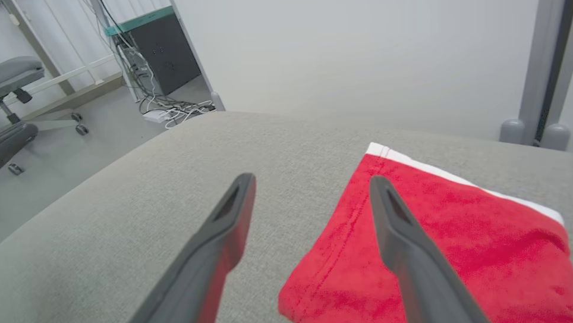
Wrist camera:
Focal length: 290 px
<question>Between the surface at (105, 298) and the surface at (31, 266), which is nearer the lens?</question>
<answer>The surface at (105, 298).</answer>
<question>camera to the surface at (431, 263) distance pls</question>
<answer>0.067 m.</answer>
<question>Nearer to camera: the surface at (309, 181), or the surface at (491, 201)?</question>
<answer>The surface at (491, 201).</answer>
